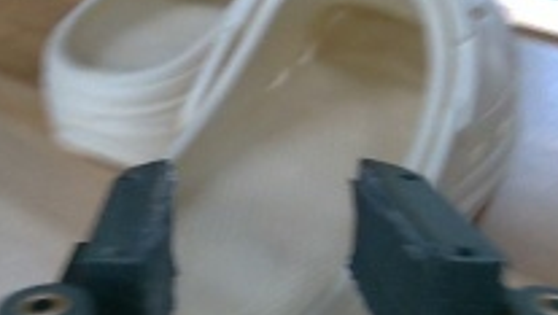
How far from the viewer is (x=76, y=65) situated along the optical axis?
22.7cm

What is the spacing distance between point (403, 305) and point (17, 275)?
0.19m

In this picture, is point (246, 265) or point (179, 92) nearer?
point (246, 265)

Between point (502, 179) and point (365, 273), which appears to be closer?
point (365, 273)

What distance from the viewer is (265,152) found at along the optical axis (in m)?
0.22

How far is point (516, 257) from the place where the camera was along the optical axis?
0.803ft

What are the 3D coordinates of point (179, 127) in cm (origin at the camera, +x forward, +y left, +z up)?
(23.3, 4.0, 1.2)

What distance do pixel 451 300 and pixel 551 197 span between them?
21.7 centimetres

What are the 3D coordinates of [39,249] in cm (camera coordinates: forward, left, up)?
(23.9, 10.2, -3.9)

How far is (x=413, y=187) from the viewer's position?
96mm

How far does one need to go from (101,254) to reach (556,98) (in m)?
0.30

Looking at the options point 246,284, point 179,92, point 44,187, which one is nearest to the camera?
point 246,284

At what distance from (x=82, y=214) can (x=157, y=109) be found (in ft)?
0.21

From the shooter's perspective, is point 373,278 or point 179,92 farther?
point 179,92

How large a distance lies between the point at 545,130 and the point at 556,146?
1.1cm

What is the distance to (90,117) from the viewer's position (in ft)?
0.76

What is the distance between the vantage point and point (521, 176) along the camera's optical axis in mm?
278

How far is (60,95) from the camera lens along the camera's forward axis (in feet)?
0.76

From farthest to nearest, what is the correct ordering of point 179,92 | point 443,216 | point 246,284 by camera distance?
point 179,92 → point 246,284 → point 443,216

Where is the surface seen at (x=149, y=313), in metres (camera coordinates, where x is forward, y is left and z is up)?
(0.075, 0.017, -0.020)

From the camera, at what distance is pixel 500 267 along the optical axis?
0.07 m

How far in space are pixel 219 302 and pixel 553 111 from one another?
211mm

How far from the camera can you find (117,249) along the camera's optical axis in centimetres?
7.4
